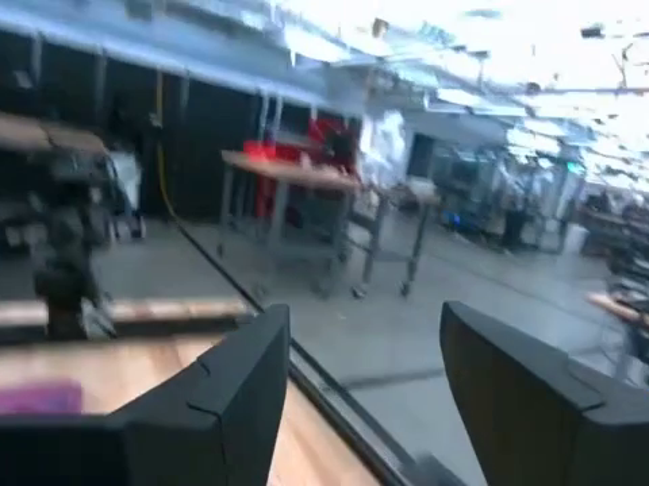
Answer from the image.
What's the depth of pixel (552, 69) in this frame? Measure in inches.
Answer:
roughly 208.9 in
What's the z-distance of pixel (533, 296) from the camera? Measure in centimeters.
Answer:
roughly 488.6 cm
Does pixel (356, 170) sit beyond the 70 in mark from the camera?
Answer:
yes
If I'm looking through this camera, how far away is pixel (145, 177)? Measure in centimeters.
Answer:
roughly 422.8 cm
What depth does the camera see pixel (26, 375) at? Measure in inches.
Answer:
roughly 26.1 in
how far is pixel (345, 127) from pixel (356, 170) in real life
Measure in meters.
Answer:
roughly 1.802 m
